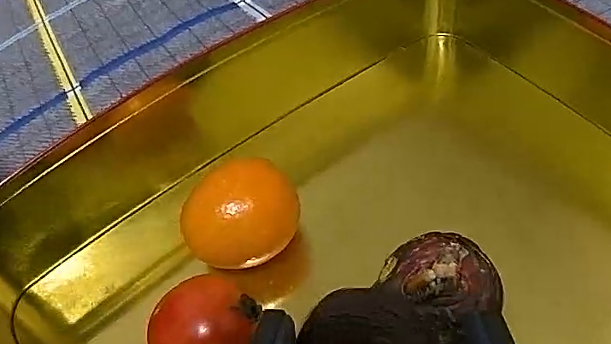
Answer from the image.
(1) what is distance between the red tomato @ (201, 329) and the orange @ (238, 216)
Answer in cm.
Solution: About 3.7 cm.
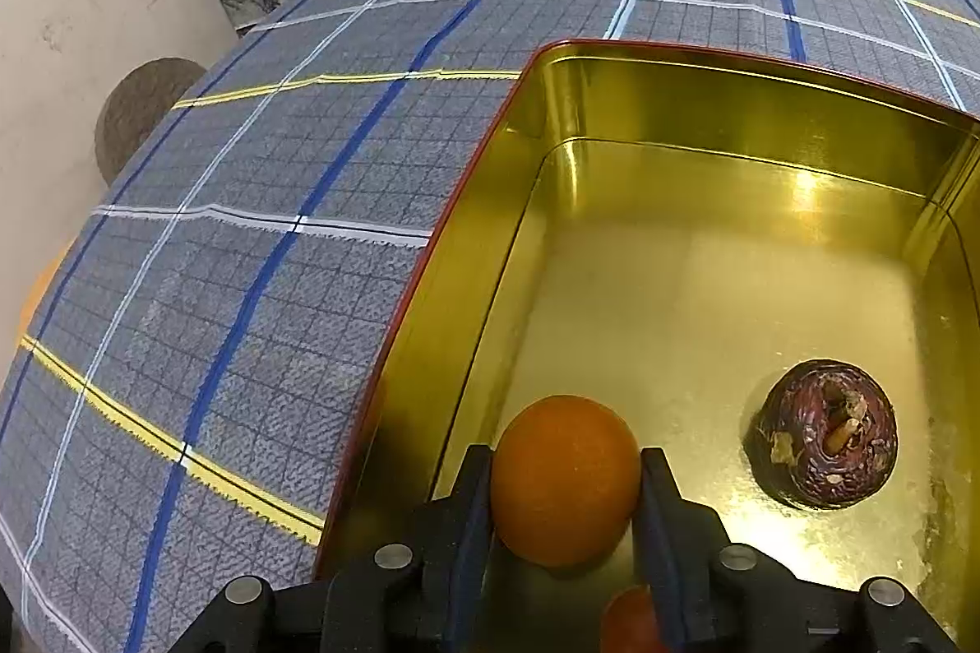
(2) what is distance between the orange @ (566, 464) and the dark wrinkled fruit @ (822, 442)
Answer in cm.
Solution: About 6.2 cm.
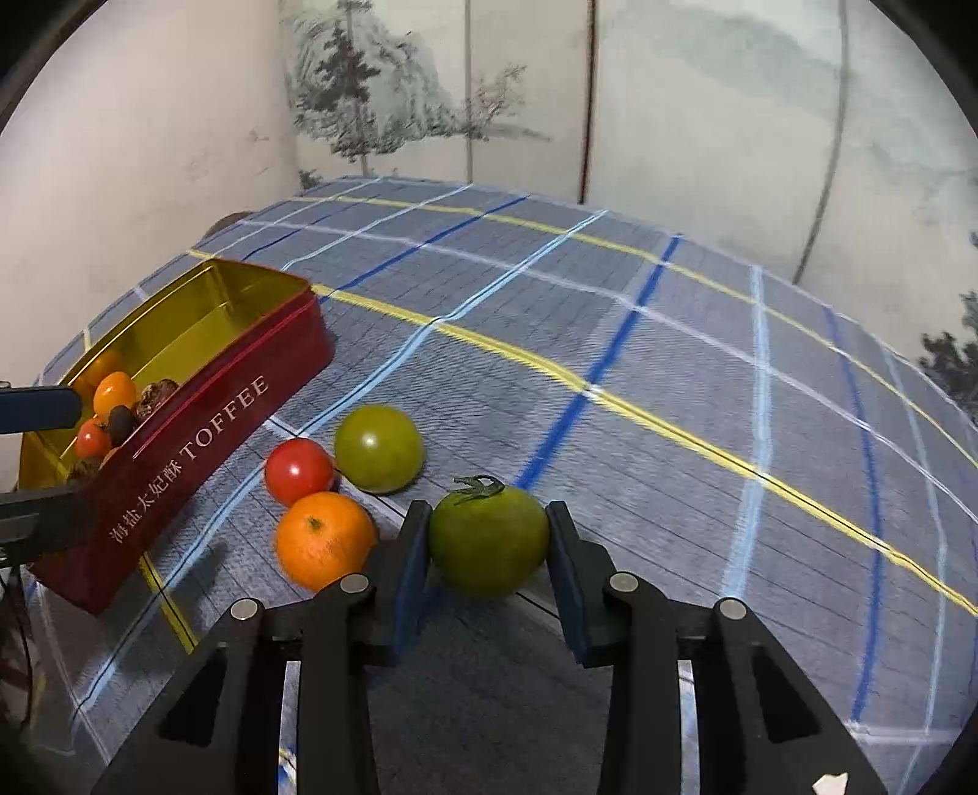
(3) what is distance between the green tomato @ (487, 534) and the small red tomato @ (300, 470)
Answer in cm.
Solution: About 8.1 cm.
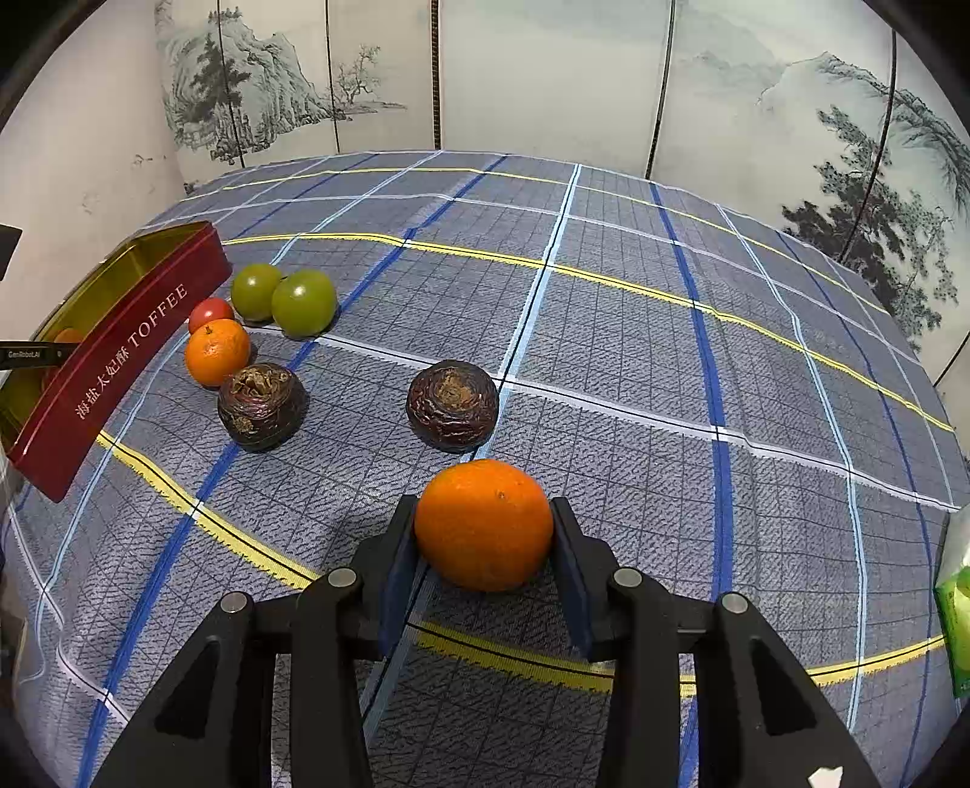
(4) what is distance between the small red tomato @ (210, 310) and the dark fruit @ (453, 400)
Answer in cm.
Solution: About 15.9 cm.
